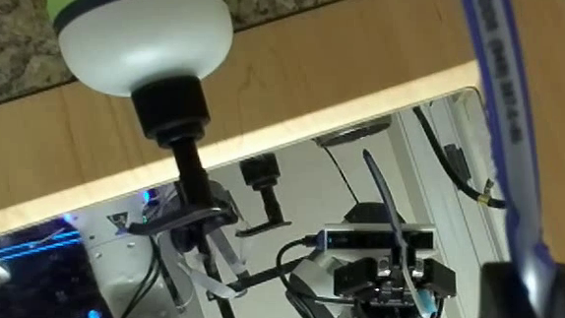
The point at [47, 63] appears at a camera distance of 44.2 cm.
Of the point at [534, 305] and the point at [106, 281], the one in front from the camera's view is the point at [534, 305].
The camera is separated from the point at [40, 137] by 43.6 cm.
The point at [19, 5] sits 44.8 cm from the camera.
From the lens, the point at [320, 102] is about 41.1 cm away.
In camera coordinates, the point at [417, 34] has a depth of 40.7 cm.
